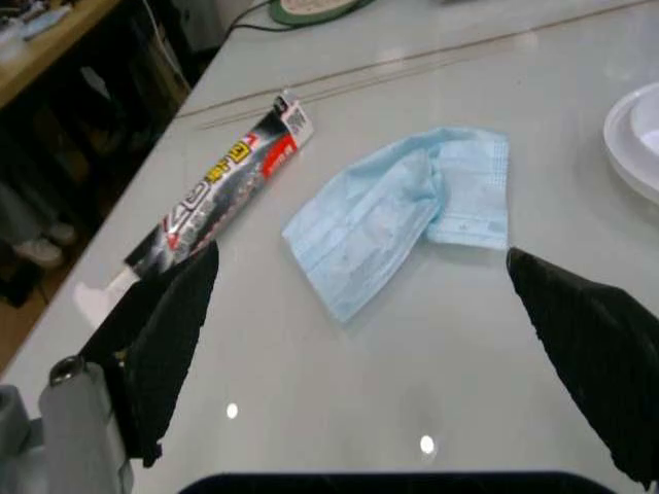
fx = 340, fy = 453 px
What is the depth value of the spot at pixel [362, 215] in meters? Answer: Roughly 0.231 m
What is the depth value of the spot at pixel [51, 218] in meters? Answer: Roughly 1.632 m
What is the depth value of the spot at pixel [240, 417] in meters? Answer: Roughly 0.184 m
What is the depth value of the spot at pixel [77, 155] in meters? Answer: Roughly 2.302 m
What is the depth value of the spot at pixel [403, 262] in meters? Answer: Roughly 0.209 m
